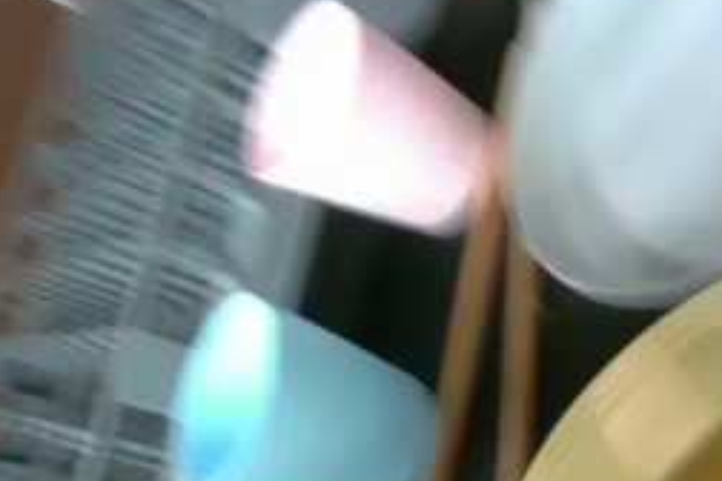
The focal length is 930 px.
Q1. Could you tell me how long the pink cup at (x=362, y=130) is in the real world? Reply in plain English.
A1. From one end to the other, the pink cup at (x=362, y=130) is roughly 104mm.

